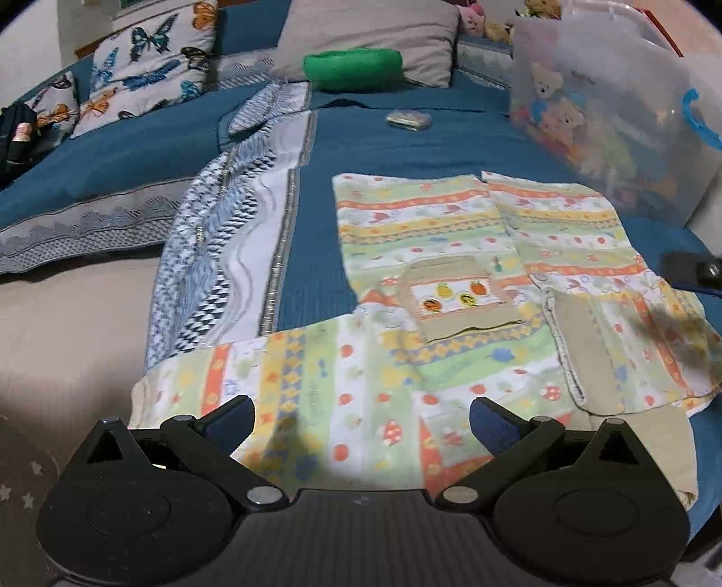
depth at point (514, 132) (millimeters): 517
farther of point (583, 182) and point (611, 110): point (583, 182)
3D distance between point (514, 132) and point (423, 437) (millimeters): 601
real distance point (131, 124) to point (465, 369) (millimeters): 1160
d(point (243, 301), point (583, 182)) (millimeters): 491
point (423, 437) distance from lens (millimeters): 162
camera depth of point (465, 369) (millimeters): 197
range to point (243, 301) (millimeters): 240
